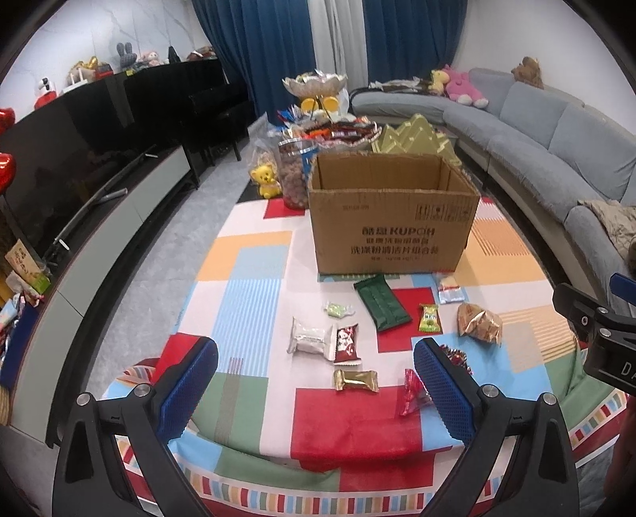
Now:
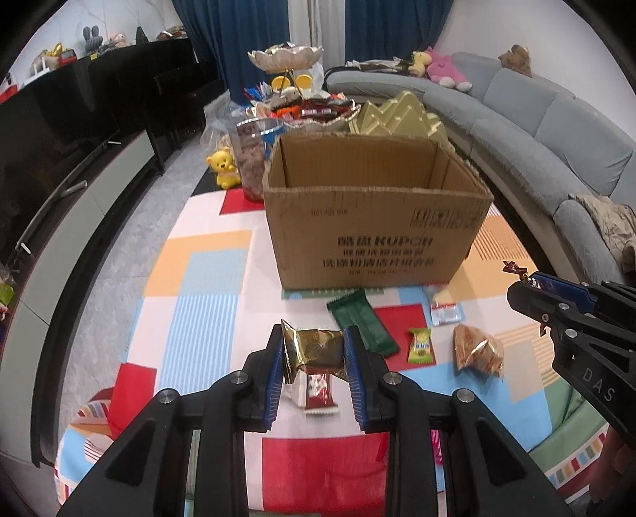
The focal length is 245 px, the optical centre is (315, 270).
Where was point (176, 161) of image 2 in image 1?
[210, 177]
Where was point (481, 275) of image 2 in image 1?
[485, 268]
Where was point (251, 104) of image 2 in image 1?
[286, 126]
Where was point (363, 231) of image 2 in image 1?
[381, 223]
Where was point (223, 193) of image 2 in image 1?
[266, 202]
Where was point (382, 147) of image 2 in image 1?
[397, 162]
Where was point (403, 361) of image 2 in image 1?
[415, 329]
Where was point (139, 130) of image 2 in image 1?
[175, 145]
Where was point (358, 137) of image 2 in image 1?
[379, 155]
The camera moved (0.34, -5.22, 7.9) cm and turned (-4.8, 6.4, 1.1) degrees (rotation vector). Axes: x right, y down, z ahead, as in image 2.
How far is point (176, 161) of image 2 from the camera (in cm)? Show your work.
Same point in image 1: (210, 177)
Lens distortion: too large to triangulate
Depth by eye: about 160.1 cm
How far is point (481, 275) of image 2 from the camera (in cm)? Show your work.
Same point in image 1: (485, 268)
Lens distortion: too large to triangulate
Depth by eye: about 32.6 cm
